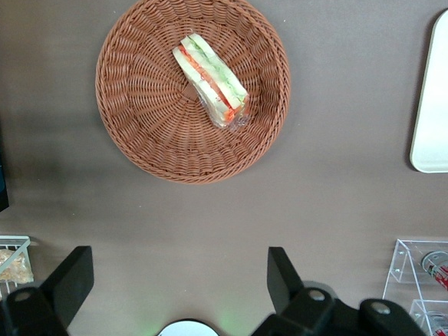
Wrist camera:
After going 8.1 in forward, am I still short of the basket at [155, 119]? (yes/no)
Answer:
Yes.
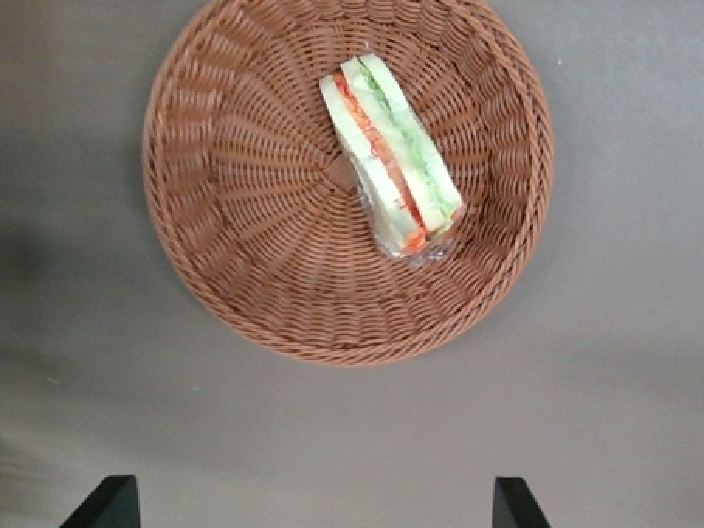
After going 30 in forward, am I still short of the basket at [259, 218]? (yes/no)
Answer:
No.
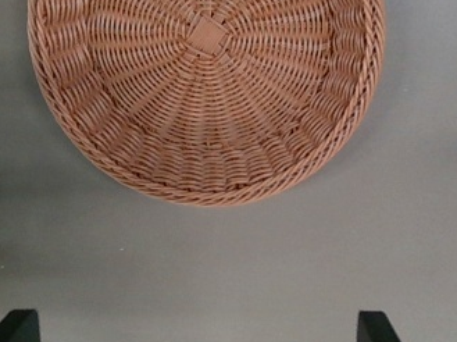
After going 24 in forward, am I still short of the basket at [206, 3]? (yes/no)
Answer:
No.
